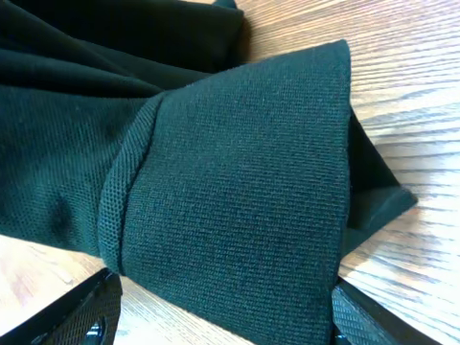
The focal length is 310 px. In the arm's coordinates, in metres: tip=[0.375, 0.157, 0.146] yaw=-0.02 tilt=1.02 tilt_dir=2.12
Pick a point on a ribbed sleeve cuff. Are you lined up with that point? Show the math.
Ribbed sleeve cuff: at (237, 192)
Going straight down, the gripper lands at: (214, 285)
Offset right in the picture ≈ 0.015 m
Offset up in the picture ≈ 0.025 m
Picture right, in the arm's axes = (cos(yaw), sin(yaw)) = (cos(-0.02), sin(-0.02)) = (1.000, -0.020)
Picture up, in the arm's axes = (-sin(yaw), cos(yaw)) = (0.020, 1.000)
Move = offset right * picture right + offset up * picture up = 0.015 * (1.000, -0.020) + 0.025 * (0.020, 1.000) = (0.015, 0.025) m
New position = tip + move = (0.375, 0.157) + (0.015, 0.025) = (0.390, 0.182) m
Length of the move = sqrt(0.015^2 + 0.025^2) = 0.029 m
Lined up (within 0.02 m)? 0.029 >= 0.02, so no
